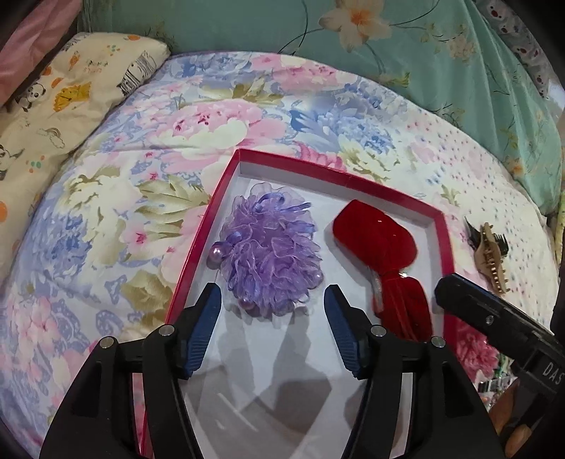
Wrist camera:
Answer this for the image: the spot at (293, 215) closer to the camera than the spot at (260, 97)?
A) Yes
B) No
A) Yes
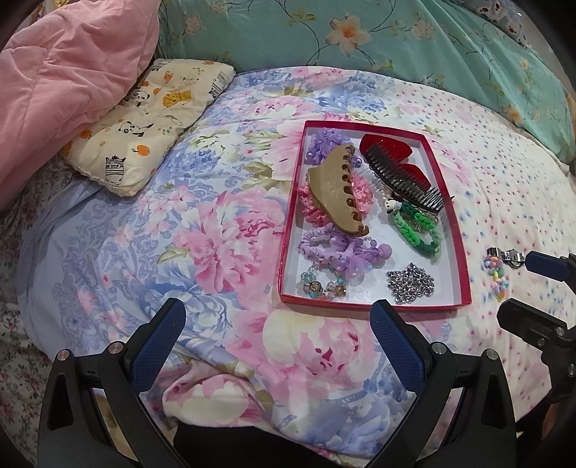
Answer this for the image: the spot at (208, 192) closer to the camera than the spot at (224, 264)?
A) Yes
B) No
B) No
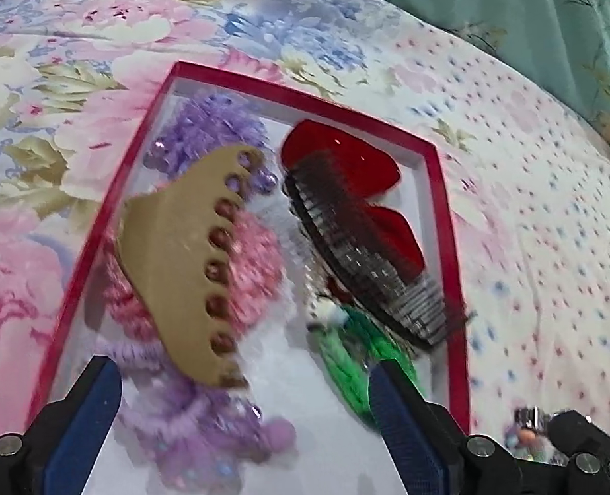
Answer this for the image: the spot at (385, 20) closer to the camera than the spot at (217, 287)?
A) No
B) Yes
A) No
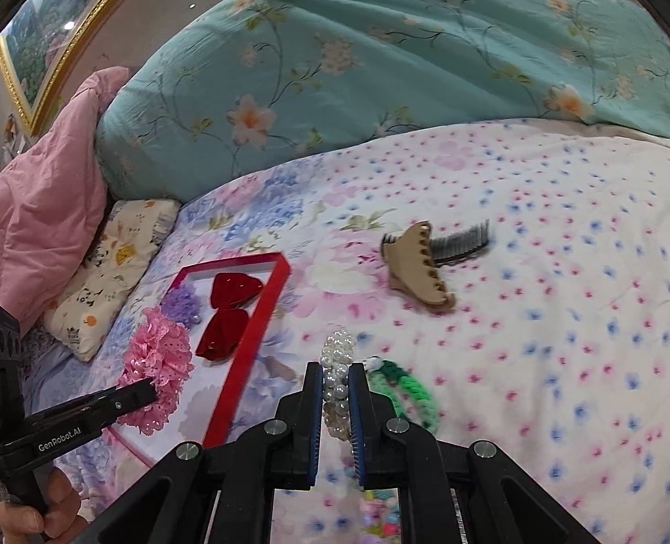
Answer this for the image: the spot at (479, 277) closer to the camera than the spot at (222, 263)?
A) Yes
B) No
A) Yes
